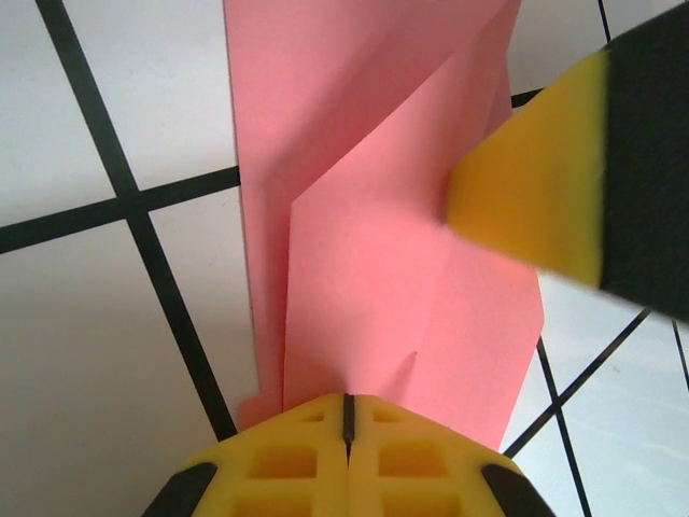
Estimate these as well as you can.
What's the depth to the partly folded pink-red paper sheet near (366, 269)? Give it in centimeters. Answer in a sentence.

The partly folded pink-red paper sheet near (366, 269) lies at roughly 9.3 cm from the camera.

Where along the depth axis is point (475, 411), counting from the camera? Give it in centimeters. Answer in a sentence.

Point (475, 411) has a depth from the camera of 12.0 cm.

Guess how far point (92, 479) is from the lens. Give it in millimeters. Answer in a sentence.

From the lens, point (92, 479) is about 71 mm away.

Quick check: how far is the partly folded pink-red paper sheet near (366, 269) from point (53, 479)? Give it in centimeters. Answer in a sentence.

A string stretched from the partly folded pink-red paper sheet near (366, 269) to point (53, 479) would measure 6.7 cm.

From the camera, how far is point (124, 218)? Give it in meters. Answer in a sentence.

The depth of point (124, 218) is 0.076 m.

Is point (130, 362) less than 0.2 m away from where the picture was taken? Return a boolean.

true

